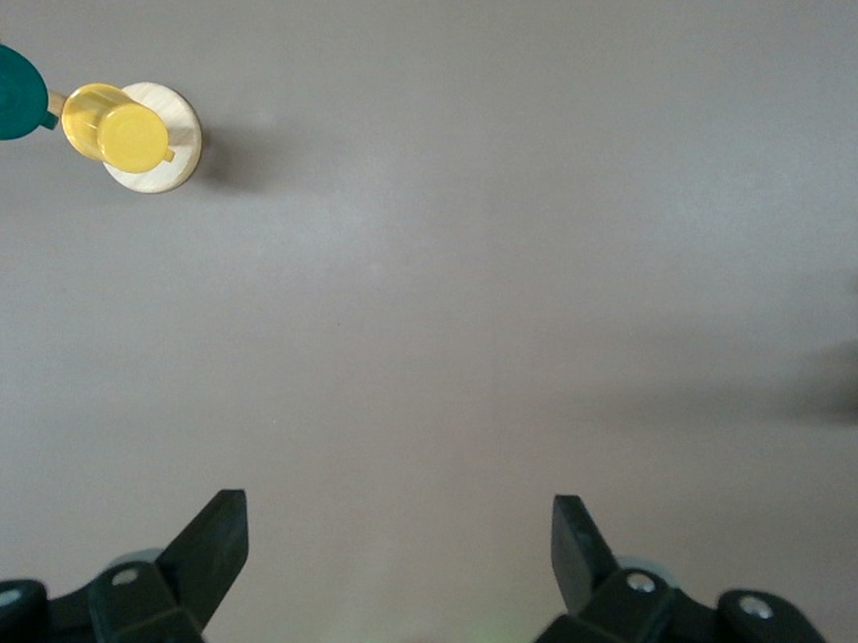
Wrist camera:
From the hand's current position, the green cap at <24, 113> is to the left.
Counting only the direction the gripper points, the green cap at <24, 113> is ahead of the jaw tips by 234 millimetres.
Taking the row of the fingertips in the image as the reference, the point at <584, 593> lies below it.
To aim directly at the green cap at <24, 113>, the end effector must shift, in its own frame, up.
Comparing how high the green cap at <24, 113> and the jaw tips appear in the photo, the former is higher.
